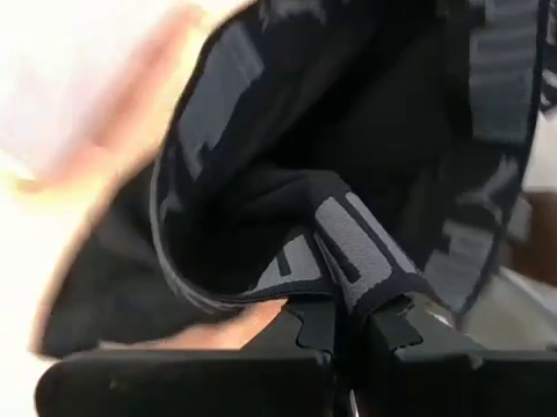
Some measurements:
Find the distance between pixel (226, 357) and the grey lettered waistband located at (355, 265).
5.9 cm.
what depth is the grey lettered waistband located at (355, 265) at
8.8 cm.
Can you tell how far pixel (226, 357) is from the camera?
3.4 cm.
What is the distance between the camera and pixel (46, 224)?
31.9 cm.
